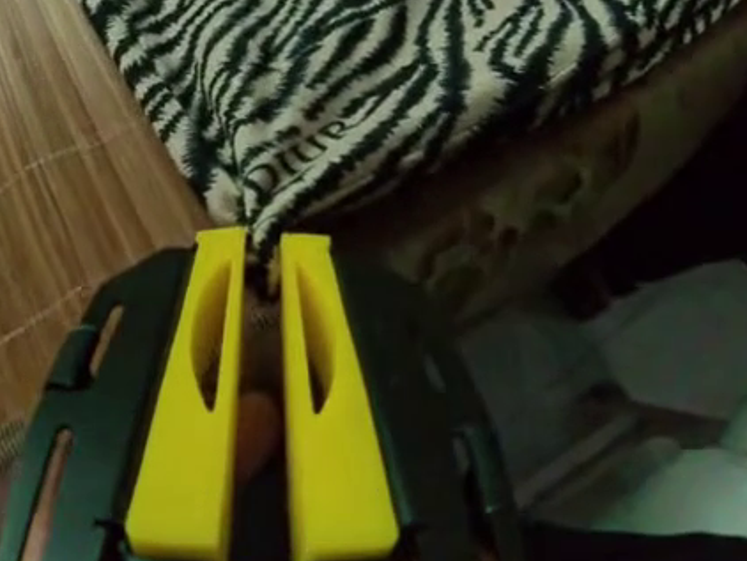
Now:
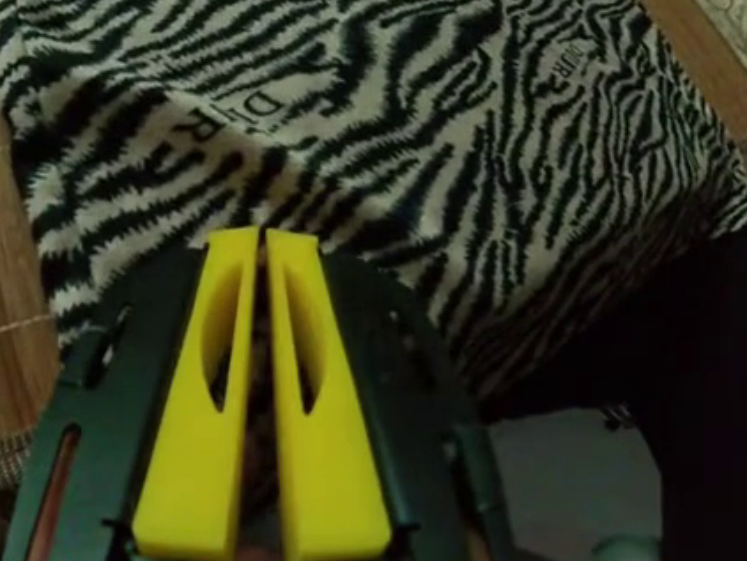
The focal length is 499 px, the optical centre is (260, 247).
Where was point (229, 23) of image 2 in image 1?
out of view
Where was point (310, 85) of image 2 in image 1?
out of view
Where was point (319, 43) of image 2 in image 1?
out of view
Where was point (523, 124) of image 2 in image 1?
out of view
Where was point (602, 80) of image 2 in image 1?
out of view
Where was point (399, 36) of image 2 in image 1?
out of view
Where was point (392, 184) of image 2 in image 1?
out of view
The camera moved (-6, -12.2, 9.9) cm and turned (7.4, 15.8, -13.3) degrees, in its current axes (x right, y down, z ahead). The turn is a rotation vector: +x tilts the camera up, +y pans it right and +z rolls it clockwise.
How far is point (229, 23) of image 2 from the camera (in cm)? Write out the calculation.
In image 1: out of view, so can't triangulate
Depth ≈ 31.7 cm
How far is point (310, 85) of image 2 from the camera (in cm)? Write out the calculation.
In image 1: out of view, so can't triangulate
Depth ≈ 31.3 cm
